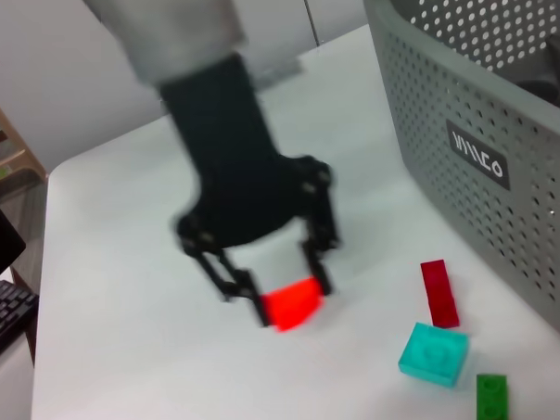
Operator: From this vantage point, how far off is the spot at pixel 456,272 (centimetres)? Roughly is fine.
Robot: ~38 cm
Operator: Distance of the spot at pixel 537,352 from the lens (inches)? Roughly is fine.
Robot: ~13 in
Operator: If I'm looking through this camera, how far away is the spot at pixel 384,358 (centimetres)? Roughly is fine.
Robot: ~35 cm
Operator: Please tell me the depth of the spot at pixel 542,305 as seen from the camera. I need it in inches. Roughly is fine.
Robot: ~12 in
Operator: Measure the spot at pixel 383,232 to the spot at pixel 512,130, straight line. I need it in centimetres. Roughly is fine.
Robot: ~18 cm
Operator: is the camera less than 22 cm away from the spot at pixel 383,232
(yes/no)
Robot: No
